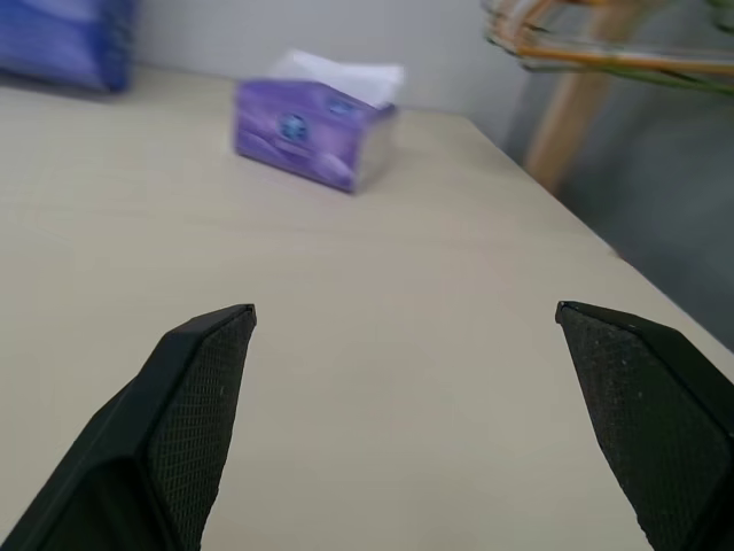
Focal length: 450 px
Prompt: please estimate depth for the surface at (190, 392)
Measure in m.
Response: 0.068 m

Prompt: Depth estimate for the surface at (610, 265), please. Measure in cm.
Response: 36.8 cm

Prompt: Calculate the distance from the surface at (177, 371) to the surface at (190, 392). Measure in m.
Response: 0.004 m

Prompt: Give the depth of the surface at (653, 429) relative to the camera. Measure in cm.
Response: 7.1 cm

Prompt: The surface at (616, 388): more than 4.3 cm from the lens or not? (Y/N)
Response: Y

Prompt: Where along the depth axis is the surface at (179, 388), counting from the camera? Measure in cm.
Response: 6.5 cm

